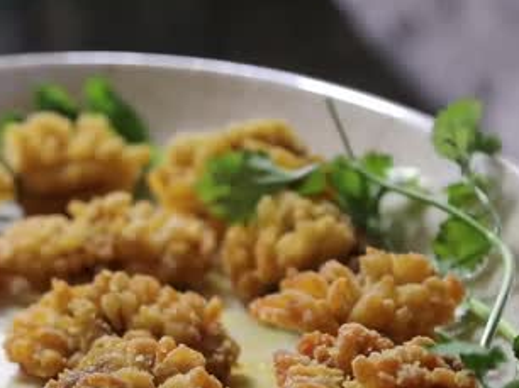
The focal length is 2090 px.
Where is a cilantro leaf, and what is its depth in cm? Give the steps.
Position in the image: (245, 183)
Opposite edges: (197, 192), (314, 168)
Size in pixels = sqrt((314 - 197)^2 + (192 - 168)^2) = 119 px
Real size: about 3.9 cm
Depth = focal length * real size / size in pixels = 2090 * 3.9 / 119 = 68.5 cm
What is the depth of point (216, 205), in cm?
68.2
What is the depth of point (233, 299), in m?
0.673
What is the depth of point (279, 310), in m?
0.639
